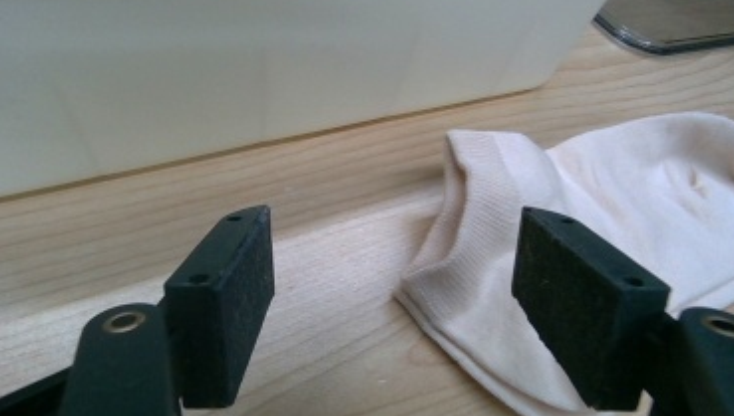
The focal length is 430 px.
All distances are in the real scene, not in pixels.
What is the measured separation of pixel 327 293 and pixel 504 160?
77mm

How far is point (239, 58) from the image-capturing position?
130 mm

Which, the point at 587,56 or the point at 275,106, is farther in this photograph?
the point at 587,56

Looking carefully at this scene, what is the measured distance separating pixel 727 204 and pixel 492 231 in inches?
5.32

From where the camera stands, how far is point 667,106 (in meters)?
0.255

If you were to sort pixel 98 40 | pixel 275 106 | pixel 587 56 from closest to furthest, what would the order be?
pixel 98 40 → pixel 275 106 → pixel 587 56

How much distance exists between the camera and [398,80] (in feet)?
0.568

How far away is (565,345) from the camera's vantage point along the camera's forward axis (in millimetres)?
81

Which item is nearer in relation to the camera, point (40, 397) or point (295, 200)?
point (40, 397)

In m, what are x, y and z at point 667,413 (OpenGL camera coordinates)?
(0.044, -0.030, -0.063)

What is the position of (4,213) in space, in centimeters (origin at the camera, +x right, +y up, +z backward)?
(-11.7, -0.2, -13.5)

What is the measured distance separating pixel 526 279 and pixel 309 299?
0.072 m

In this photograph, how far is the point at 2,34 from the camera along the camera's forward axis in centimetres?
9.5

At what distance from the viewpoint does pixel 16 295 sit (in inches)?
4.79

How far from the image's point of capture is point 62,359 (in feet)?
0.378

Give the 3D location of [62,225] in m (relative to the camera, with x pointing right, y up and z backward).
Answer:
(-0.099, -0.006, -0.137)

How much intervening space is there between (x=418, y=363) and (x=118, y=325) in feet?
0.311

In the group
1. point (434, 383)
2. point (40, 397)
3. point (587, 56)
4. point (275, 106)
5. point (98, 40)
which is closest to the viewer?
point (40, 397)

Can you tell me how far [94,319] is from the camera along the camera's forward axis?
2.49 inches

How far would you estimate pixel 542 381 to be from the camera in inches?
5.25

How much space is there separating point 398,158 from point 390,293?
63 millimetres
